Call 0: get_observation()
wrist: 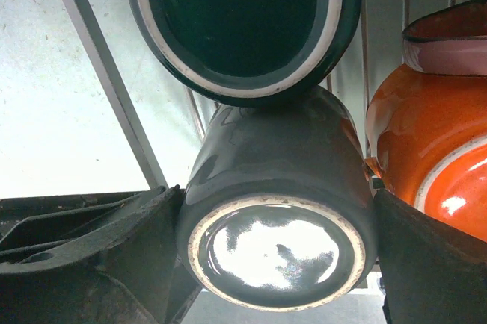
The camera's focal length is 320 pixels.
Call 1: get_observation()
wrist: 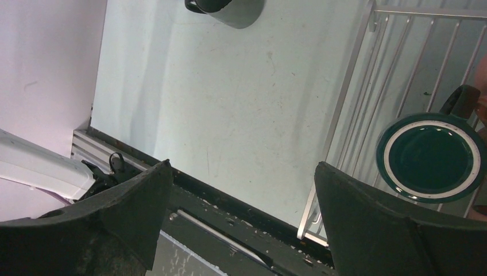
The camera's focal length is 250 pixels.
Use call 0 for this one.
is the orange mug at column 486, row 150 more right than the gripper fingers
Yes
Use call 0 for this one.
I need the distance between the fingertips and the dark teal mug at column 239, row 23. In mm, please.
75 mm.
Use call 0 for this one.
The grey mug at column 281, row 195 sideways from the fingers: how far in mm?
1 mm right, approximately.
